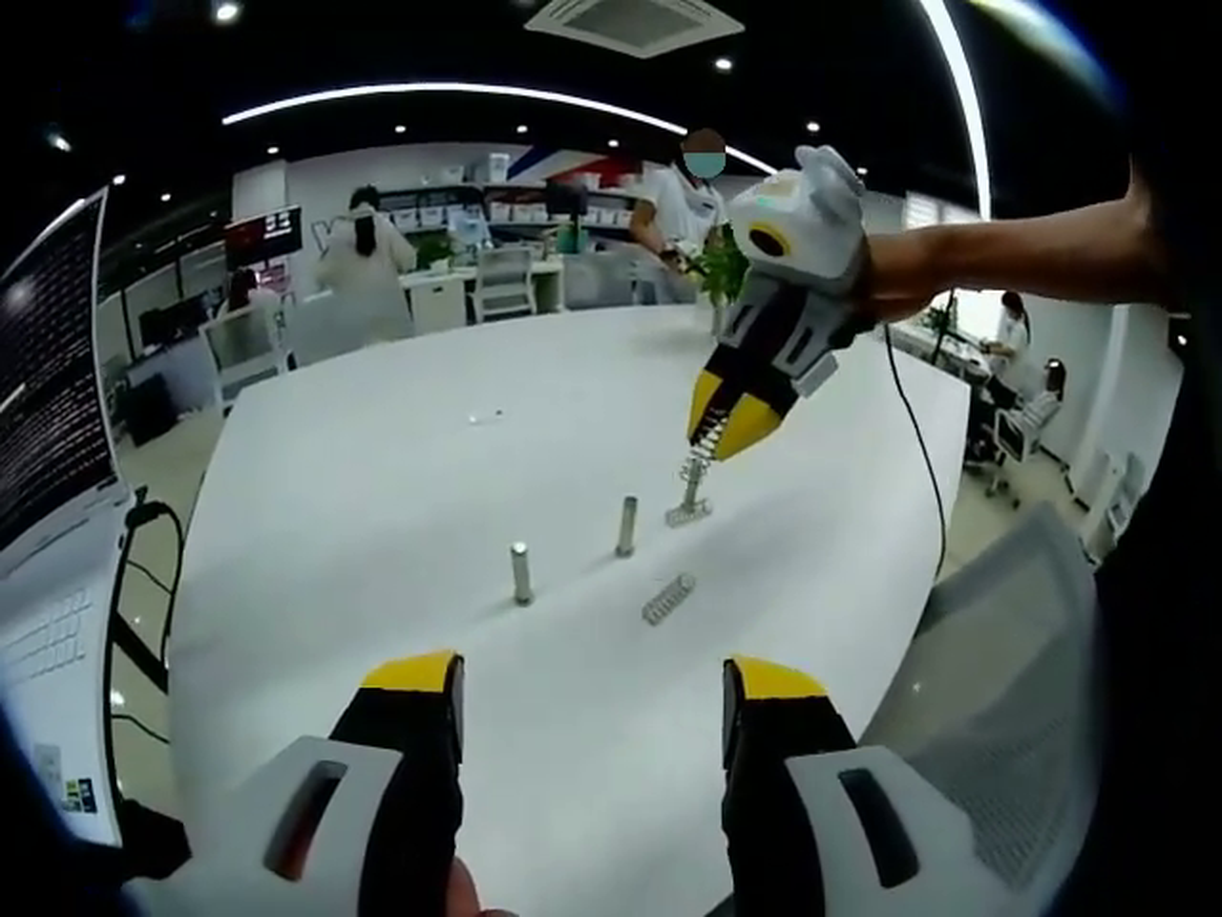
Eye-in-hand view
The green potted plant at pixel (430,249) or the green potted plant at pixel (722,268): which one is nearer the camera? green potted plant at pixel (722,268)
